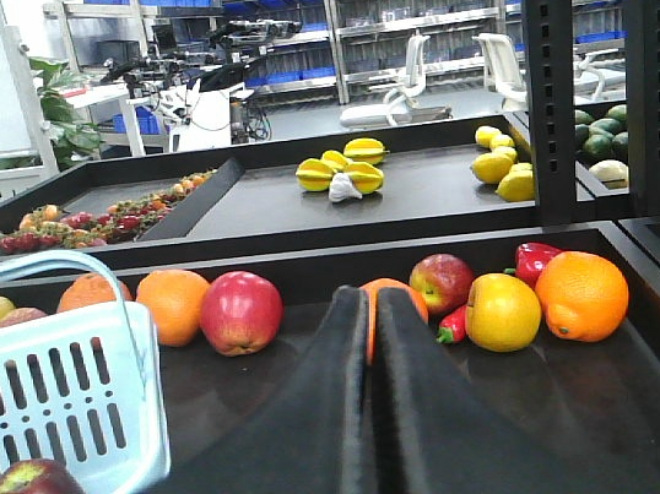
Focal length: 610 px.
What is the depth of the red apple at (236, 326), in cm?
70.1
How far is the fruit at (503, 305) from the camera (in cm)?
63.3
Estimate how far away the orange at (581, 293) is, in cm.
64.5
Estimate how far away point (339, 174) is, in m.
1.262
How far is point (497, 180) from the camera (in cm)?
121.1
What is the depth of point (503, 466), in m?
0.063
